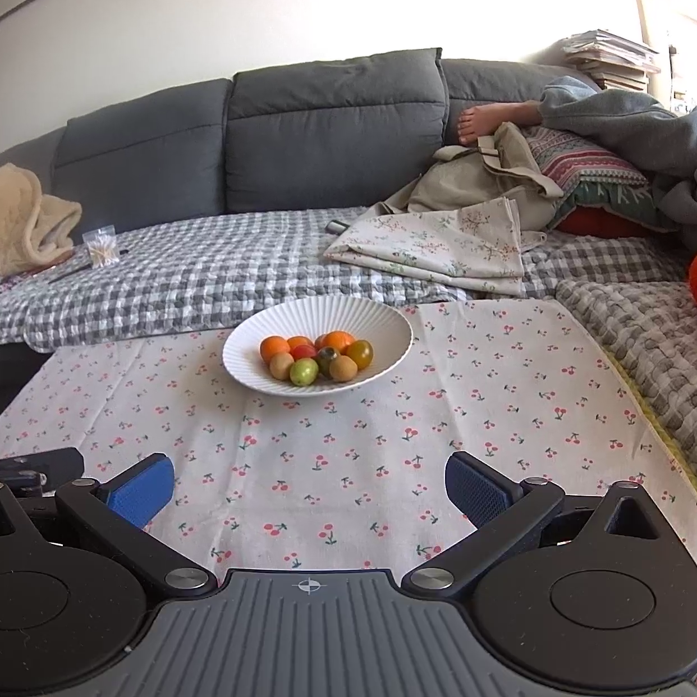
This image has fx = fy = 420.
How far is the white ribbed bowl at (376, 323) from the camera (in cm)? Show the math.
True size: about 21.7 cm
Edge pixels: (222, 357), (412, 334)
Size in the image = sqrt((412 - 222)^2 + (357 - 334)^2) = 191 px
Depth = focal length * true size / size in the image = 420 * 21.7 / 191 = 47.7 cm
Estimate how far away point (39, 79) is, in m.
1.111
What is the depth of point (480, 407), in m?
0.402
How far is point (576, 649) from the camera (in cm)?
3.6
